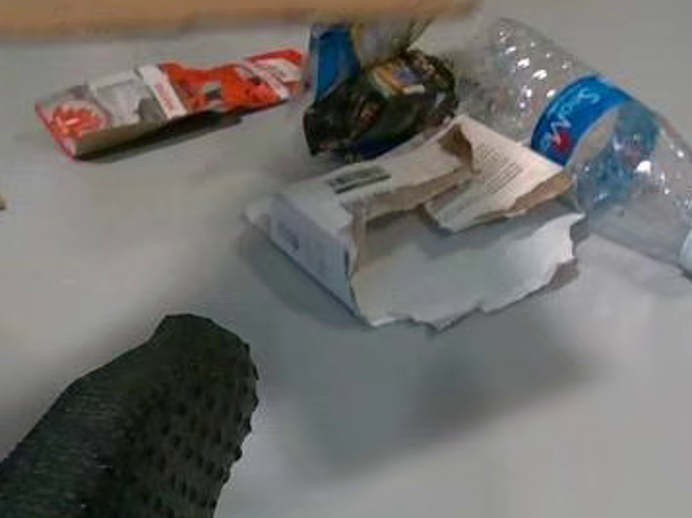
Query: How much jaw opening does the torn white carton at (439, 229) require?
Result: ~10.5 cm.
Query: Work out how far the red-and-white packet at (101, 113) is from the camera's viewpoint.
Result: ~39.0 cm.
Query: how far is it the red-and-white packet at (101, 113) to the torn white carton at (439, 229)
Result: ~19.9 cm.
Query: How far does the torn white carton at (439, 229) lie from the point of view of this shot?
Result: ~30.7 cm.
